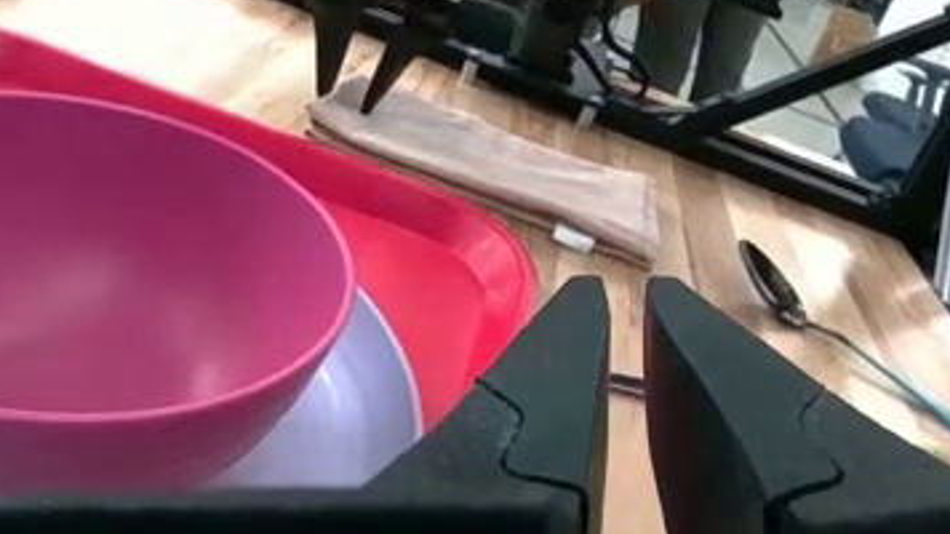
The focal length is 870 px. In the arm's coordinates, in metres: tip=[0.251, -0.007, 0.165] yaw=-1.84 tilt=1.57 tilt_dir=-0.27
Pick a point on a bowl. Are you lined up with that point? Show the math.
Bowl: pixel (20, 287)
Where the gripper would land if lowered straight down: below the image
Error right in the image ≈ -0.147 m
Error up in the image ≈ 0.158 m
Image right, in the arm's axes = (cos(yaw), sin(yaw)) = (cos(-1.84), sin(-1.84)) = (-0.266, -0.964)
Image up, in the arm's axes = (-sin(yaw), cos(yaw)) = (0.964, -0.266)
Move = error right × image right + error up × image up = -0.147 × (-0.266, -0.964) + 0.158 × (0.964, -0.266) = (0.191, 0.100) m
Goal = tip + move = (0.251, -0.007) + (0.191, 0.100) = (0.442, 0.093) m
Distance to move = √(0.191² + 0.100²) = 0.216 m
Lined up (within 0.02 m)? 0.216 ≥ 0.02, so no
